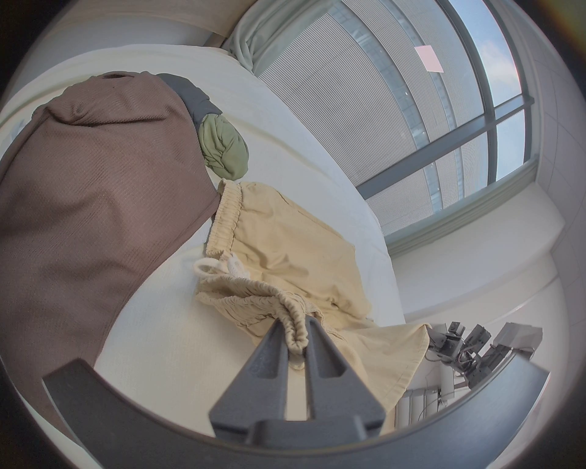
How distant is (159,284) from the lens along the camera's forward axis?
0.123 m

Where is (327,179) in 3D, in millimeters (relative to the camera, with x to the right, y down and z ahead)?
(157, -245, 674)

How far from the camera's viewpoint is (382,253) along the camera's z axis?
0.976 meters

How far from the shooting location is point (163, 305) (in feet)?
0.388

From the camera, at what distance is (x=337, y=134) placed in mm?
1102

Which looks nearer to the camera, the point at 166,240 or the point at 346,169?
the point at 166,240

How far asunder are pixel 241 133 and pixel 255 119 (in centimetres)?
13.0

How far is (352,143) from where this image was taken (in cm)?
114.0

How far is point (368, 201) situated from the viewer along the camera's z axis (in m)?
1.457

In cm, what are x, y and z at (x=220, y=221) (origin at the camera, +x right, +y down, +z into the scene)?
(-8.8, -1.7, 18.3)

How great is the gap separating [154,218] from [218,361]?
0.157m

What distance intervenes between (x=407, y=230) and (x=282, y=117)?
1.715m

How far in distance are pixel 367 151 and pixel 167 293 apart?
1513 mm

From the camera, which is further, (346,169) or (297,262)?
(346,169)

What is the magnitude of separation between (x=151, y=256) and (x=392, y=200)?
1776 mm

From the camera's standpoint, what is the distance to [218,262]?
0.152 meters

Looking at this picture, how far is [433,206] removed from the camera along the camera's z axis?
4.672 feet

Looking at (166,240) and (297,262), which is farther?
(297,262)

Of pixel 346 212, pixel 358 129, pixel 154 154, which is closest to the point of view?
pixel 154 154

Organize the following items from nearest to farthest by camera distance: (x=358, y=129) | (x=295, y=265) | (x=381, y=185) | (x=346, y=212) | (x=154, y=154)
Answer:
1. (x=154, y=154)
2. (x=295, y=265)
3. (x=346, y=212)
4. (x=358, y=129)
5. (x=381, y=185)

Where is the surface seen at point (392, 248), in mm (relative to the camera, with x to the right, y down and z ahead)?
(1223, 157, 1735)

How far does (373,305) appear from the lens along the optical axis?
49.9 centimetres

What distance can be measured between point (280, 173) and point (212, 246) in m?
0.273
